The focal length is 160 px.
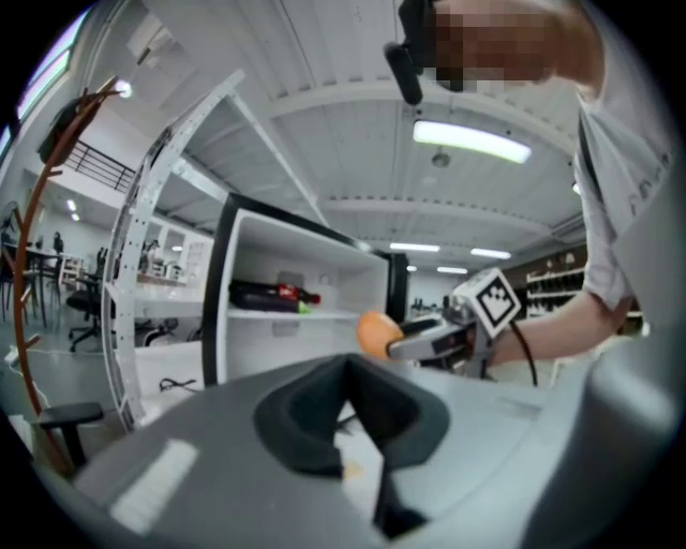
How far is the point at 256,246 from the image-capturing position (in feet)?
1.18

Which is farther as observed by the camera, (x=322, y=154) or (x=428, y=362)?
(x=322, y=154)

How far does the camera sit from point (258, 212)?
0.750 ft

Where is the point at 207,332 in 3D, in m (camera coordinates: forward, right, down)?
(0.174, -0.186, 0.081)

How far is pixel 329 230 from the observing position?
0.32 m

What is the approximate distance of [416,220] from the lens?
3245mm

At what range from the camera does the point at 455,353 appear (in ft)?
0.64

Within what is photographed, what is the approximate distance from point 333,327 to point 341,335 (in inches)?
1.73

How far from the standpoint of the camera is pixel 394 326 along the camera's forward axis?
0.720 ft

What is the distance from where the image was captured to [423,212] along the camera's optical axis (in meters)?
2.61

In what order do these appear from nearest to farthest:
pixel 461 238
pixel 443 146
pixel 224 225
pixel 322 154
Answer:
1. pixel 224 225
2. pixel 443 146
3. pixel 322 154
4. pixel 461 238

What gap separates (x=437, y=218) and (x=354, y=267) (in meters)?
3.34

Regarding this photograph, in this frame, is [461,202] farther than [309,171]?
Yes

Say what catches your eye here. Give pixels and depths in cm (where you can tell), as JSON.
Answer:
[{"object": "fruit", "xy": [375, 334], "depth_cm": 21.5}, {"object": "fridge", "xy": [306, 284]}]

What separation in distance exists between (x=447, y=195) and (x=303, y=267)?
113.98 inches

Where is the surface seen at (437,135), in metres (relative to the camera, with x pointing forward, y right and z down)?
(1.029, 0.813, -1.199)

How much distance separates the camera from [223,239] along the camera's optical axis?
0.20 meters

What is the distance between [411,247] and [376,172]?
2.22 meters
